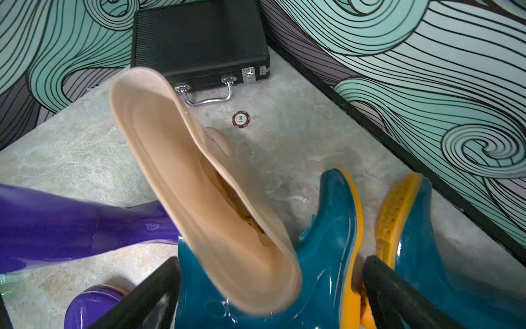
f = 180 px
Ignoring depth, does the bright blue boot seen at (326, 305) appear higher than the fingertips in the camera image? no
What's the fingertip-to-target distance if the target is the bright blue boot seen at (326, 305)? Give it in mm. 234 millimetres
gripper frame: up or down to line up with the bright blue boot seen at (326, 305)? down
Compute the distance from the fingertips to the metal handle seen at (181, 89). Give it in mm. 431 millimetres
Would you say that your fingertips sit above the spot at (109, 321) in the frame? yes
